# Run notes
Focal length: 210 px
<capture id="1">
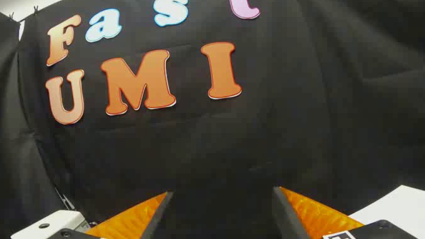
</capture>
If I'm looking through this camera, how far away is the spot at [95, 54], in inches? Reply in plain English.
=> 38.0 inches, roughly.
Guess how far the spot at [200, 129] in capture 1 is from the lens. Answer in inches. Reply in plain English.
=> I'd estimate 38.9 inches.
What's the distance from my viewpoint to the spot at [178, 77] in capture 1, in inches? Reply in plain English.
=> Approximately 38.4 inches.
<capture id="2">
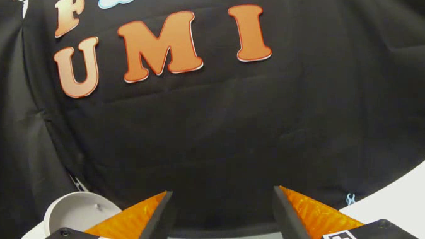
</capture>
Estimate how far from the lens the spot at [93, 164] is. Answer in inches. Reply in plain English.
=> It's 41.7 inches away.
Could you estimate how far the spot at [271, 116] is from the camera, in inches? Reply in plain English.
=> 36.5 inches from the camera.
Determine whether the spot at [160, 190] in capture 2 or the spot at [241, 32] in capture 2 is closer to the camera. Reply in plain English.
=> The spot at [241, 32] in capture 2 is closest.
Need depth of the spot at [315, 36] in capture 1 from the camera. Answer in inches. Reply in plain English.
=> The depth is 37.9 inches.
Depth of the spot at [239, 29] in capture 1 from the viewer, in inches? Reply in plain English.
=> About 38.5 inches from the camera.
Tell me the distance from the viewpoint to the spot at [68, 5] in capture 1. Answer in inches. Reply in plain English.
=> Roughly 37.8 inches from the viewpoint.
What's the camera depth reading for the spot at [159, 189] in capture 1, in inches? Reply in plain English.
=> 39.8 inches from the camera.
